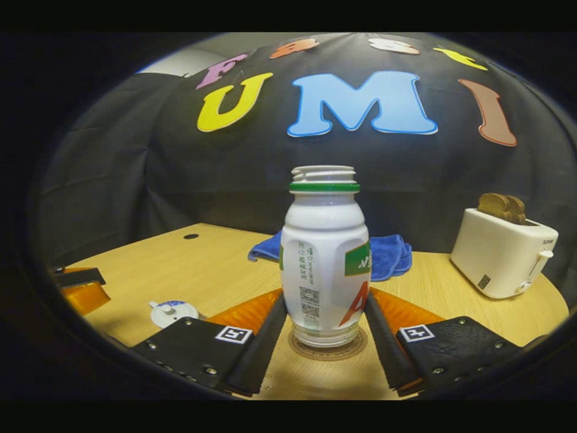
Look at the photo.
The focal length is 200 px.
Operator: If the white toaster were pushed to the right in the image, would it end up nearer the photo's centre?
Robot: No.
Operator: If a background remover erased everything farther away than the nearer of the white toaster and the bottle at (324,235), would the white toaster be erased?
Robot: Yes.
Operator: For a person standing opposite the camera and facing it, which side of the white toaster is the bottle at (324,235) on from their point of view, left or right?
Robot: Right.
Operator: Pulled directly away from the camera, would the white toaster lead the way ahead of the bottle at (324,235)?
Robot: Yes.
